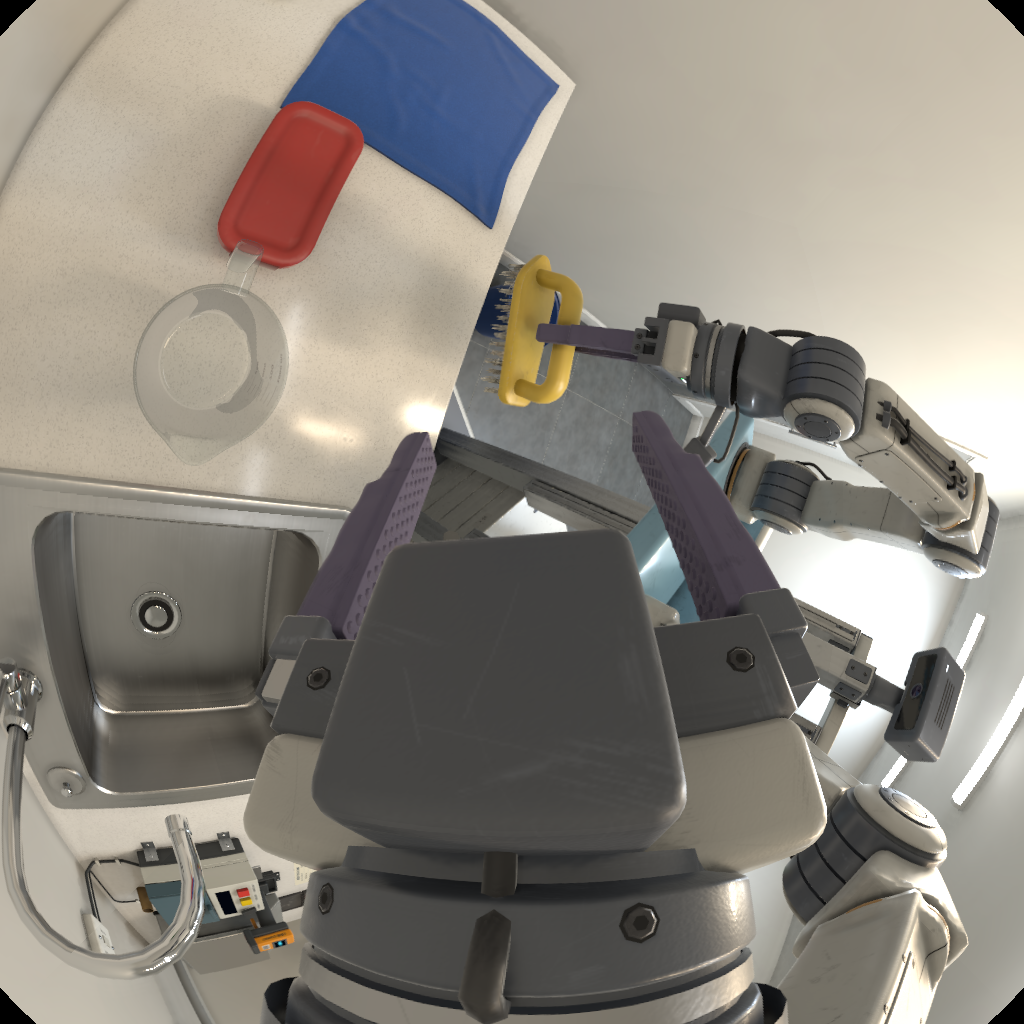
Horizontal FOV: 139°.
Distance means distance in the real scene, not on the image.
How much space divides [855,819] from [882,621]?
3.208m

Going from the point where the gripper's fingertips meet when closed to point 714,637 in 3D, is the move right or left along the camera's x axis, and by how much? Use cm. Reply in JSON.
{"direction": "right", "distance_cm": 2.4}

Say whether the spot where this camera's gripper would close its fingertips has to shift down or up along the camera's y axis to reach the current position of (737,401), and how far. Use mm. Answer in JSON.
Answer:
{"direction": "up", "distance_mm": 55}

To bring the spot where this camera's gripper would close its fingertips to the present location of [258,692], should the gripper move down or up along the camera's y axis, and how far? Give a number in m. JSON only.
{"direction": "down", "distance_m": 0.065}

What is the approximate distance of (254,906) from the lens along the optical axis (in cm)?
45.2

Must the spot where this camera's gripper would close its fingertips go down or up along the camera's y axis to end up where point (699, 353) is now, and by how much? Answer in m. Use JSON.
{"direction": "up", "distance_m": 0.089}

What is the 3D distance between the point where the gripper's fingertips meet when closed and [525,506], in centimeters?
104.1

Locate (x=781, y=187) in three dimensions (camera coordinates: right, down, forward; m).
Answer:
(0.542, -0.652, 0.543)

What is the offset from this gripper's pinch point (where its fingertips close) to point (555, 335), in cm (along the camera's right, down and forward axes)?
(3.1, -13.0, 19.0)

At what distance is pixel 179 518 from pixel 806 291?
1431 mm

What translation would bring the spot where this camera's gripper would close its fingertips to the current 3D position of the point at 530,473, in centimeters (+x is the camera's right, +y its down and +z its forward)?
(4.0, -6.9, 91.0)

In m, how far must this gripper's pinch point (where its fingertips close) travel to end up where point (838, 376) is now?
0.231

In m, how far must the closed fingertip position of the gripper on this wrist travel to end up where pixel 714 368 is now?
0.194

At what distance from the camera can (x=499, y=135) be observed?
16.51 inches

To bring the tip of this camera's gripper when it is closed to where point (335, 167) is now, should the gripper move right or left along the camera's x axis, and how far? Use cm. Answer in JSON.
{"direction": "left", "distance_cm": 17.4}

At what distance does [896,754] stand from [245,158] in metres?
3.645

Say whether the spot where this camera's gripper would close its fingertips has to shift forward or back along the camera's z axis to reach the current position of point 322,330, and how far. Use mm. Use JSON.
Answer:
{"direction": "forward", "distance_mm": 235}

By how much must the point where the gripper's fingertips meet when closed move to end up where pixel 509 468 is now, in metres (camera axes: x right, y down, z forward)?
(-0.014, -0.087, 0.958)

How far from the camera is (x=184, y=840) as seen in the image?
0.213 meters

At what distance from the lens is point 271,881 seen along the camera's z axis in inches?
23.21
